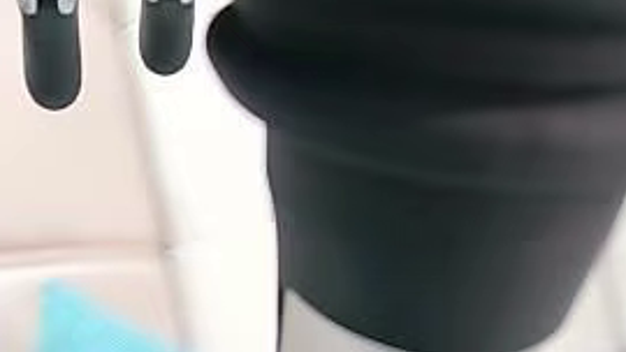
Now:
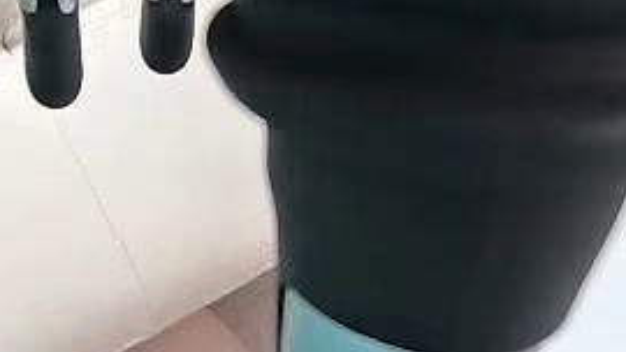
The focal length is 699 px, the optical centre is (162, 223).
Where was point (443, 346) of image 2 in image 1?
on the gripper
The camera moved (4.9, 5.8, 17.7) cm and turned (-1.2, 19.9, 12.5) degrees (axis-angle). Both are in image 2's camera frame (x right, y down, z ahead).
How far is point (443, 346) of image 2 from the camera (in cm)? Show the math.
Same point in image 1: it moves with the camera, so can't triangulate
Depth ≈ 6.1 cm
